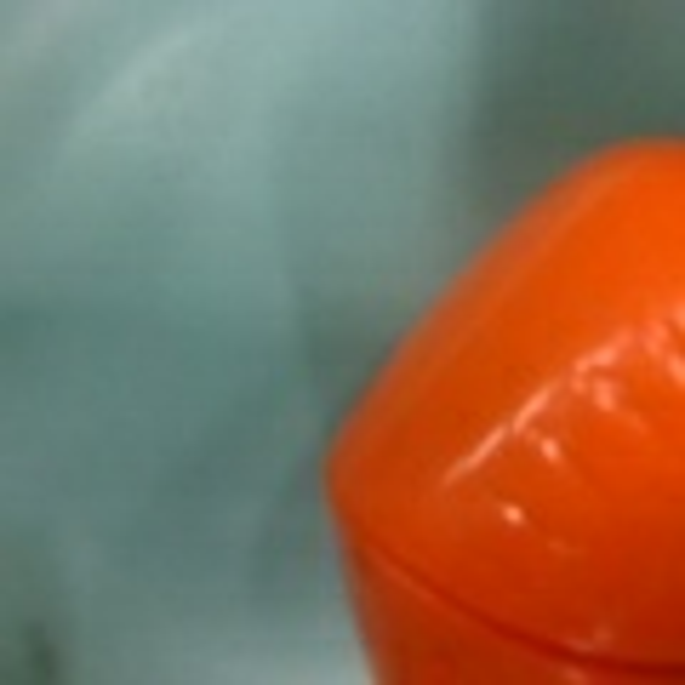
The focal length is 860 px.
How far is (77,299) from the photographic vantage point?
90 millimetres

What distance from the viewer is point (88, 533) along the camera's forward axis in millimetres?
96

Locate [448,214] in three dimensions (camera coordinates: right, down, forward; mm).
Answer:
(8, -16, 89)

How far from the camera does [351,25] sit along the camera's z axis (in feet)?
0.27

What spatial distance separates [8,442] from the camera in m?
0.09

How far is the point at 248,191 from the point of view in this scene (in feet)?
0.29

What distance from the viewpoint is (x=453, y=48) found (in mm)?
84

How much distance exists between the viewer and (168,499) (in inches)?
3.81

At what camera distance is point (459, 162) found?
3.47 inches

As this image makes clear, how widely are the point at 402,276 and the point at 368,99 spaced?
0.02m

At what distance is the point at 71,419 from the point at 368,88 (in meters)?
0.05

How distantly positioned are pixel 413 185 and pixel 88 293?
0.04 m

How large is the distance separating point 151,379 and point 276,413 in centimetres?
1.4

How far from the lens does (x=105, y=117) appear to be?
8.4 cm

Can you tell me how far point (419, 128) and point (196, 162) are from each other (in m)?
0.02

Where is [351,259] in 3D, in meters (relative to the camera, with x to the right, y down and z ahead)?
(-0.002, -0.012, 0.091)

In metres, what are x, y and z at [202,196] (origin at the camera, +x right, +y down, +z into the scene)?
(-0.017, -0.017, 0.088)

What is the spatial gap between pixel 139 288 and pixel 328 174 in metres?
0.02
